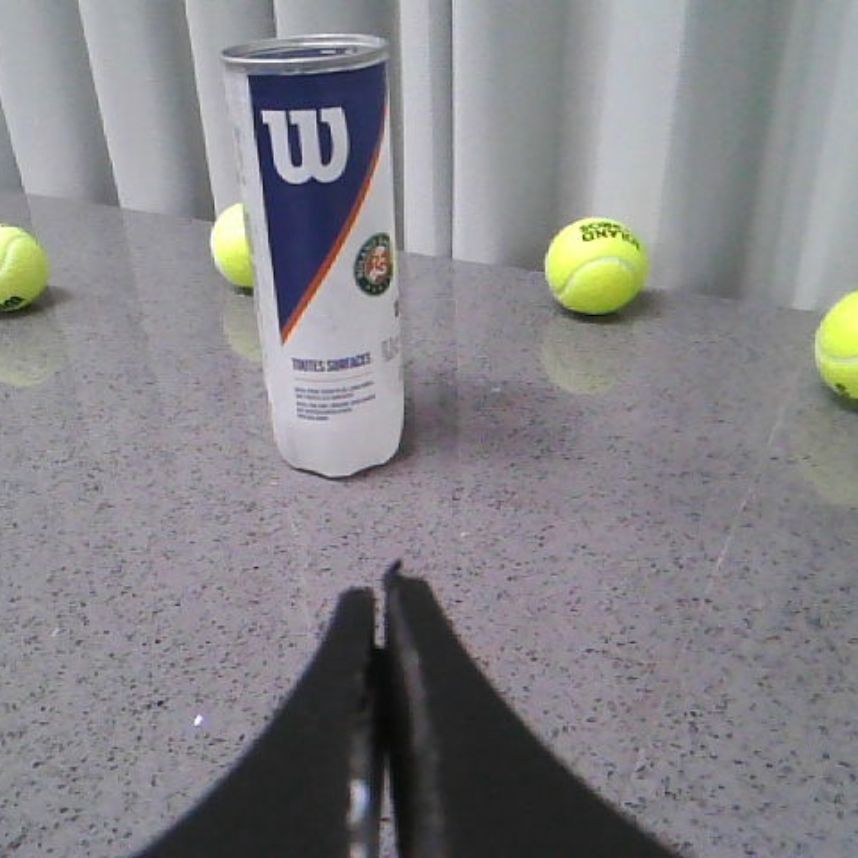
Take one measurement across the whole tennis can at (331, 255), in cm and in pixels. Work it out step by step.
True span ≈ 6.8 cm
Edges: (252, 260), (395, 252)
Span in the image = √((395 - 252)² + (260 - 252)²) = 143 px
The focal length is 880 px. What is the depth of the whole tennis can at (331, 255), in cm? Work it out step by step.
Distance = focal length × true span / span in the image = 880 × 6.8 / 143 = 41.8 cm
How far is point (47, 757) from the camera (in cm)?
32.1
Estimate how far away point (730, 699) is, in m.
0.327
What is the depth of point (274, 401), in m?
0.454
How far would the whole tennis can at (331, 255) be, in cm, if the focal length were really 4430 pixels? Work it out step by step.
Distance = focal length × true span / span in the image = 4430 × 6.8 / 143 = 210.7 cm
